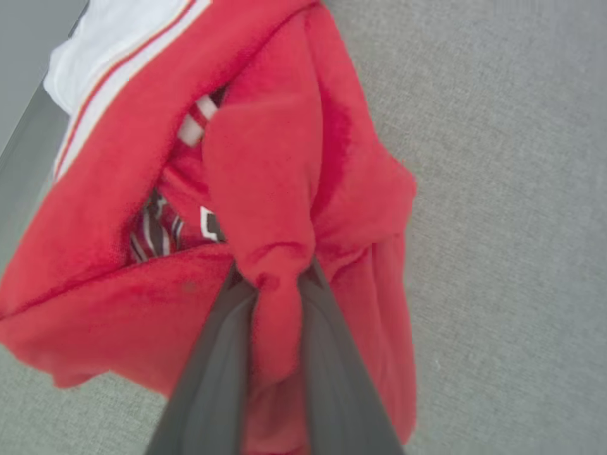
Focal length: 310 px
**Along the viewing direction, how far away is the surface at (478, 184)? Round it. Write numbers in words.**
sixteen centimetres

**How far apart, point to point, are the surface at (592, 261) and the surface at (94, 437)? Round it. Write numbers in words.**
twenty-eight centimetres

**Tell me how far into the scene the surface at (361, 32) sits, measured from the camera. Round it. Write numbers in words.**
sixteen centimetres

**Give me the depth of the surface at (592, 261). Round it. Write numbers in words.**
seventeen centimetres

**please estimate depth for the surface at (427, 84)
Round it. Write numbers in words.**
sixteen centimetres

**What's the camera depth reading for the surface at (482, 395)? Round it. Write numbers in words.**
sixteen centimetres

**In this picture, how far from the camera is the surface at (94, 437)? Round it. Write numbers in words.**
sixteen centimetres

